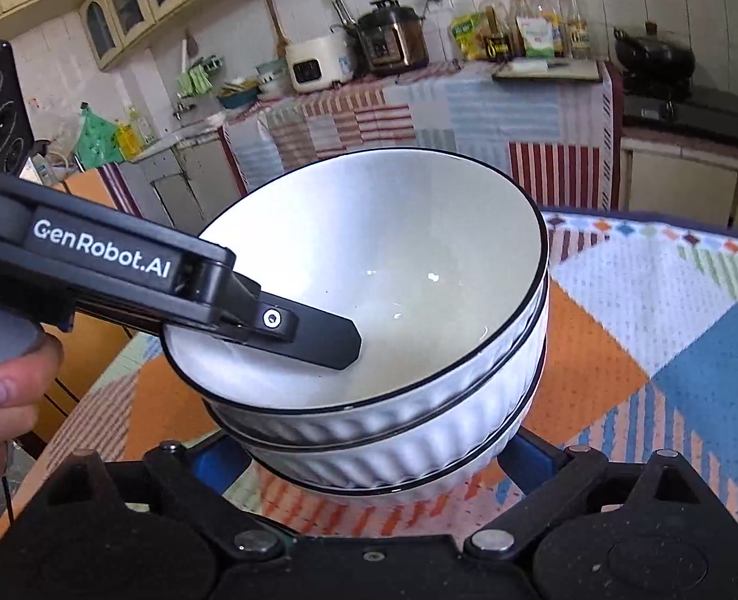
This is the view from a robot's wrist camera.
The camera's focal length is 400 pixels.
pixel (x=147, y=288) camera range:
8 cm
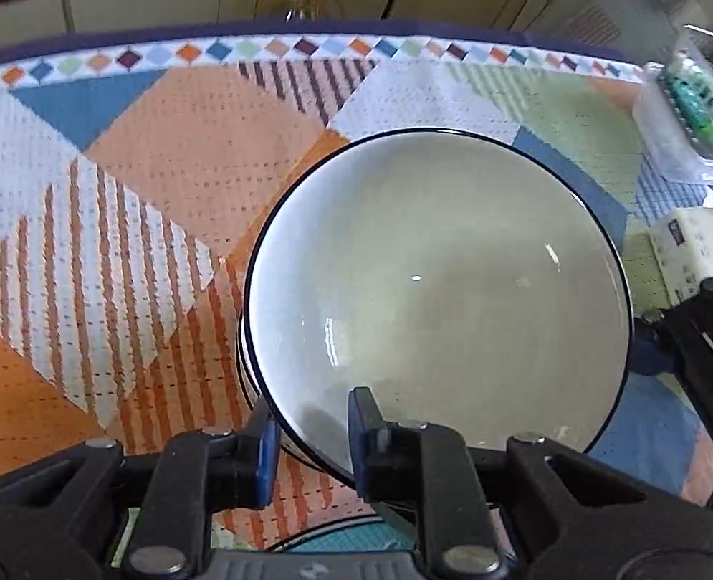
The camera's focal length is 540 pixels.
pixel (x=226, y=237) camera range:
31 cm
